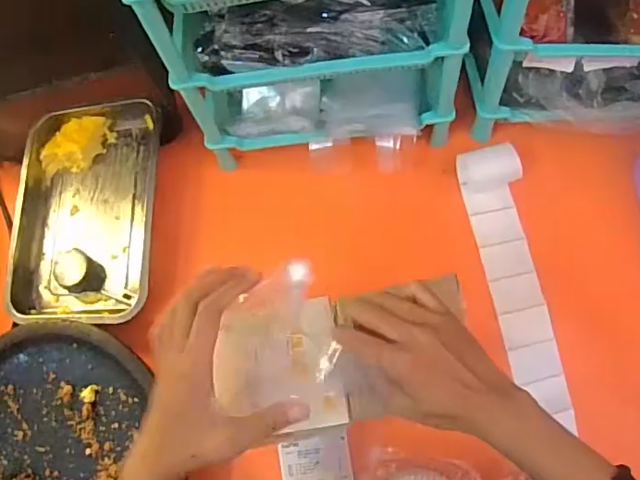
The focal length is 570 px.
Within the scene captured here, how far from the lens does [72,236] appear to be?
73.4 cm

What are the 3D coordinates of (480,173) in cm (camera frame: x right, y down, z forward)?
(19.7, -8.3, 67.8)

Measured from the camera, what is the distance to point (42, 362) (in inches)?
24.81

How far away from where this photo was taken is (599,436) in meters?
0.584

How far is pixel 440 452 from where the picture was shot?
0.554 metres

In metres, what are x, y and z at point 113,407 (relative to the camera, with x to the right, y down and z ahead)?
(-0.239, 0.190, 0.606)

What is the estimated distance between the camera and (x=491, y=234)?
685mm

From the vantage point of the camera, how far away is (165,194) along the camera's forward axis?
77.0 centimetres

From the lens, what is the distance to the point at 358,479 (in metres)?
0.573

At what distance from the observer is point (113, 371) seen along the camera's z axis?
0.618 meters

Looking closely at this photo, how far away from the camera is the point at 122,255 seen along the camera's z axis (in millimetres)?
716
